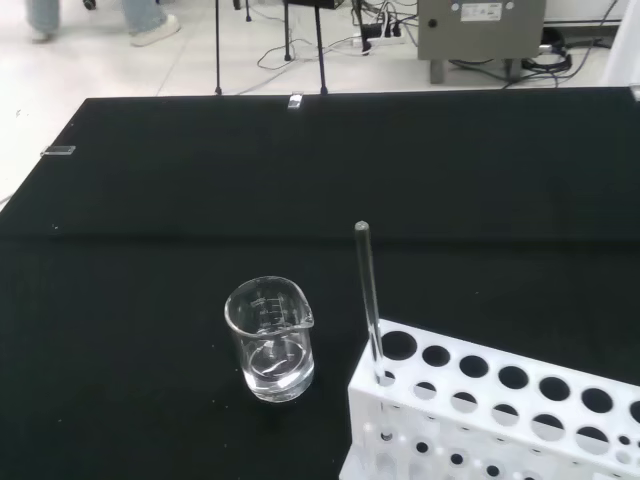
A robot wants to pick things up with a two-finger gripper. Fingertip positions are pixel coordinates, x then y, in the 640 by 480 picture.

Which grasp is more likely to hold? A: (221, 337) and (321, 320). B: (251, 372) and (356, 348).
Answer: A

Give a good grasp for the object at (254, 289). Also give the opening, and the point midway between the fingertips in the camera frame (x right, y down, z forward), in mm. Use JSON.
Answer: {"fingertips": [[219, 339], [322, 316]], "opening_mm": 90, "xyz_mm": [-44, 75, 523]}

